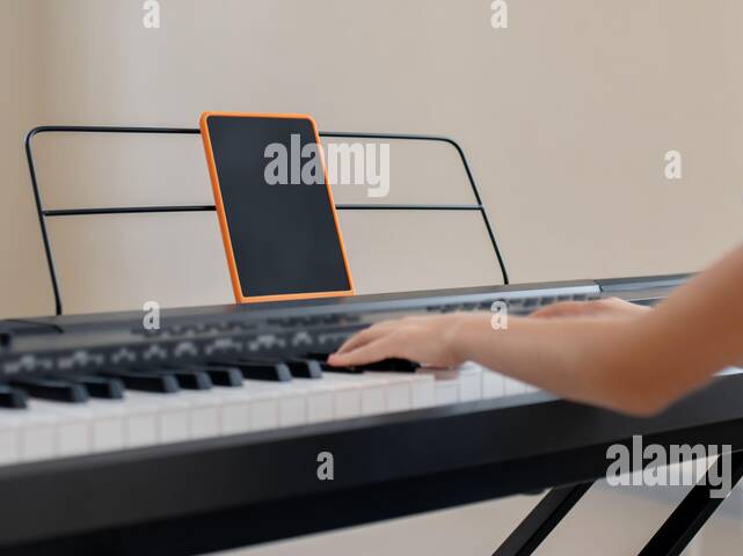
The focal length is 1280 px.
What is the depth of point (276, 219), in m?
1.594
